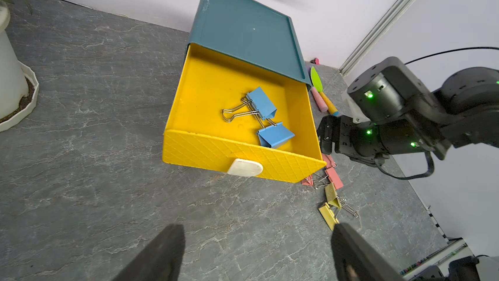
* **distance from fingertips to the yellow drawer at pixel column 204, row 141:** 11 cm
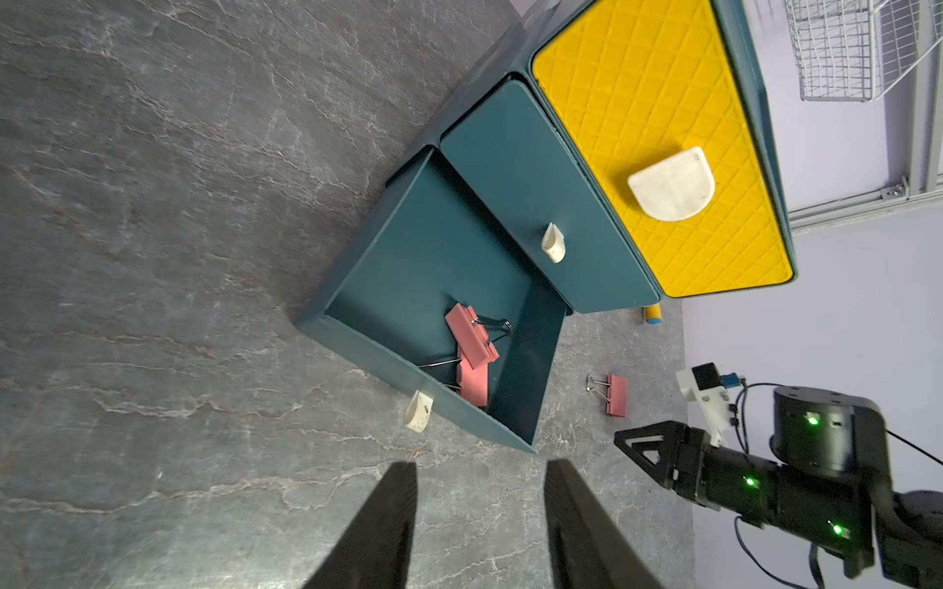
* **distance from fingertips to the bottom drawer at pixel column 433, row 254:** 22 cm
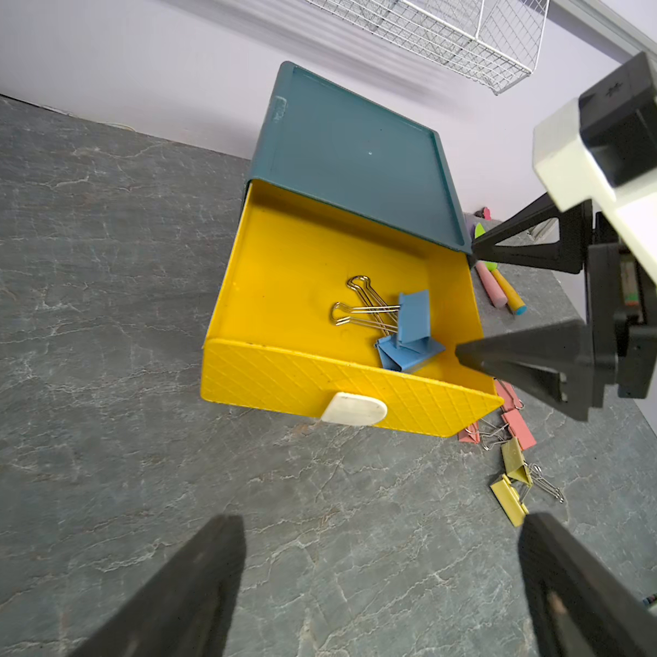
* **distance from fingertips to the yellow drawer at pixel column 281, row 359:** 11 cm
